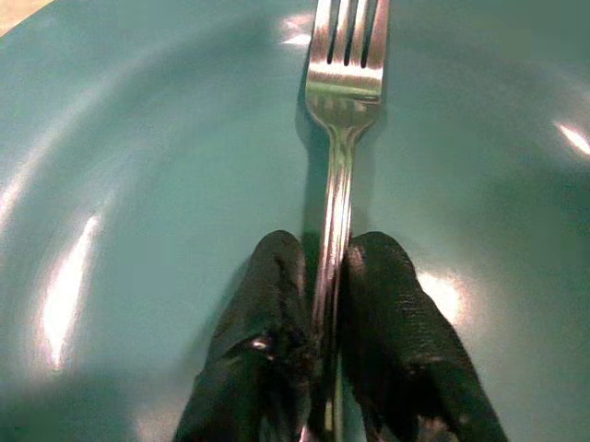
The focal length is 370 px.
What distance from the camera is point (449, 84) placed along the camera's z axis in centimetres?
11.1

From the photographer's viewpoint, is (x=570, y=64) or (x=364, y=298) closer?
(x=364, y=298)

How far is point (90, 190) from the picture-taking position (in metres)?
0.107

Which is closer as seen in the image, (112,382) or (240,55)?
(112,382)

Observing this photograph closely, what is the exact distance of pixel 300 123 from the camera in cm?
11.4

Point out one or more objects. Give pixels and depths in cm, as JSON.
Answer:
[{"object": "fork", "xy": [339, 157], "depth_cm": 10.4}]

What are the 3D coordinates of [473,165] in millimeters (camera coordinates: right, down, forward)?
(51, -15, 107)

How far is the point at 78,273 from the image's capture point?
9.8cm

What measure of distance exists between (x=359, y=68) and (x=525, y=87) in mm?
47

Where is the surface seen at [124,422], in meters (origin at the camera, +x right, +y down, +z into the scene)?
(-0.040, 0.048, 0.087)

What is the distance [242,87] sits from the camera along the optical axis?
0.378 ft

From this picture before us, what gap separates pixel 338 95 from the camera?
109 millimetres

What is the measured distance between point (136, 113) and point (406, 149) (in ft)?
0.264

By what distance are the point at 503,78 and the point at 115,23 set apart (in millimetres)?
112

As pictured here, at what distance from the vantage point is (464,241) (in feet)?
0.330

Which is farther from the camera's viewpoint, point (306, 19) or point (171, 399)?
point (306, 19)

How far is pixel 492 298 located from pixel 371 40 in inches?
3.16

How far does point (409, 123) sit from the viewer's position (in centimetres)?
11.2
